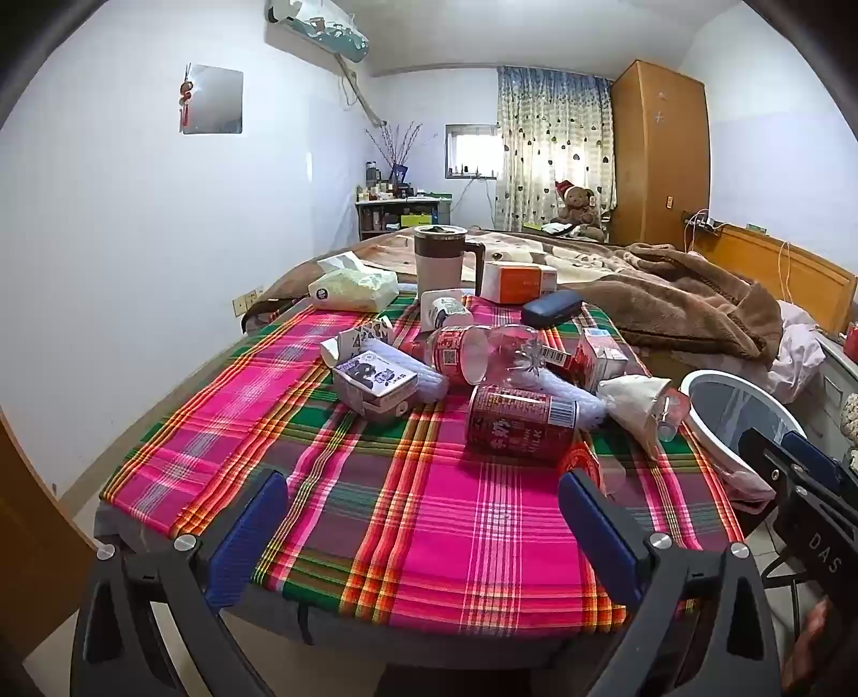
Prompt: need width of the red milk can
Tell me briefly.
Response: About 5.2 centimeters, judging by the image.

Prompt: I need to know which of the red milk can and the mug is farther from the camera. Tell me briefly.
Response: Farther: the mug

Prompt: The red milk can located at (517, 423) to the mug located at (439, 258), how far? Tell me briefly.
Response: Around 35.7 centimeters, point to point.

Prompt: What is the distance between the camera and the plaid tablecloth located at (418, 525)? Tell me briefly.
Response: Depth: 20.4 centimeters.

